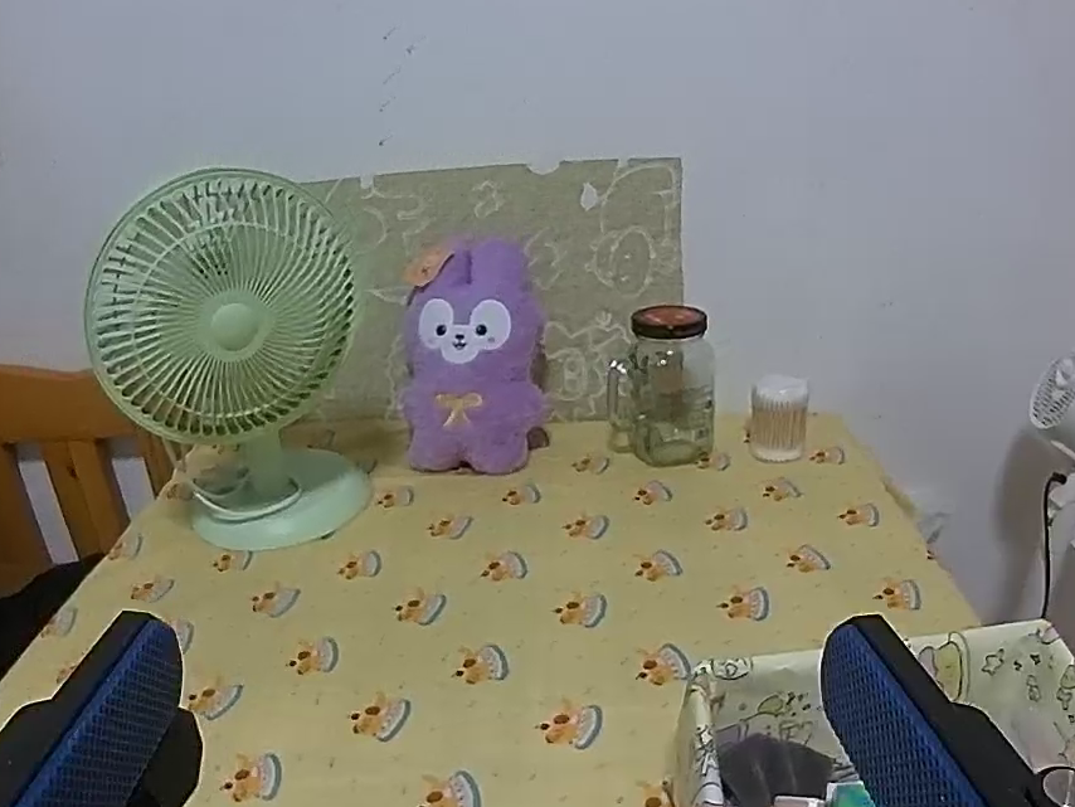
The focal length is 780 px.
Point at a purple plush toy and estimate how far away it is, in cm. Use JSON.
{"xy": [473, 399], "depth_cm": 72.5}
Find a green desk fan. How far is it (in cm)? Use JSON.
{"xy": [222, 297], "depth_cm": 52.7}
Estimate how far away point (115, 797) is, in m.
0.08
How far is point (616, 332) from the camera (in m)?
0.81
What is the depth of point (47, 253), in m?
0.81
